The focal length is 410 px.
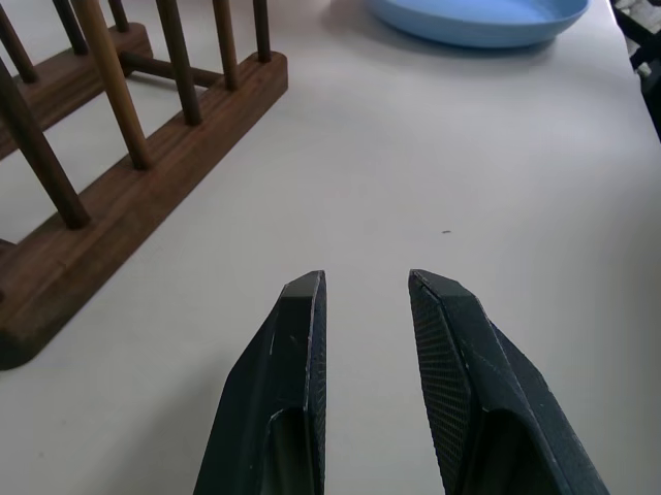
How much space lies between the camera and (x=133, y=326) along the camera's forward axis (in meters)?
0.14

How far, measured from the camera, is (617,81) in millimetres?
297

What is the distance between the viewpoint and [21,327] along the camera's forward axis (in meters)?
0.13

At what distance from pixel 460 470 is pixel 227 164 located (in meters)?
0.18

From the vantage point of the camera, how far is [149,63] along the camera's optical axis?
9.88 inches

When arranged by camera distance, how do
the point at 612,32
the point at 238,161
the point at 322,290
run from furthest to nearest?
the point at 612,32, the point at 238,161, the point at 322,290

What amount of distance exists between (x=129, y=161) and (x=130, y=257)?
0.04 m

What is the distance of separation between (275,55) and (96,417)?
8.47 inches

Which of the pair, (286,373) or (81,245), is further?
(81,245)

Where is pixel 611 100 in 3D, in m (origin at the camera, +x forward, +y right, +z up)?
(0.277, 0.192, 0.103)

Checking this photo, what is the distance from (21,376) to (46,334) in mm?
14

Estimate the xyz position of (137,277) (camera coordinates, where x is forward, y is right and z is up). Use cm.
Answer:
(15.9, -7.5, -1.1)

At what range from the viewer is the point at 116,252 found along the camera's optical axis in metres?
0.16

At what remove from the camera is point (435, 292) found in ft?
0.27

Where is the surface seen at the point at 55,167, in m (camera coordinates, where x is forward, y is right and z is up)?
(0.134, -0.091, 0.027)

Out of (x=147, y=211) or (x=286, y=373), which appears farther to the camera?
(x=147, y=211)

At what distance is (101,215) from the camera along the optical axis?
0.507 ft

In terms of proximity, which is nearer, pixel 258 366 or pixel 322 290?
pixel 258 366

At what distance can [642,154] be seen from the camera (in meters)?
0.23

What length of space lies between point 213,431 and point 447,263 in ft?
0.42

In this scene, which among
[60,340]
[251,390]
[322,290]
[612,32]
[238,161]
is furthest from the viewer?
[612,32]

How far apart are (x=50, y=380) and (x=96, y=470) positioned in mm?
36

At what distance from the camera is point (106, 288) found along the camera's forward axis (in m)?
0.15
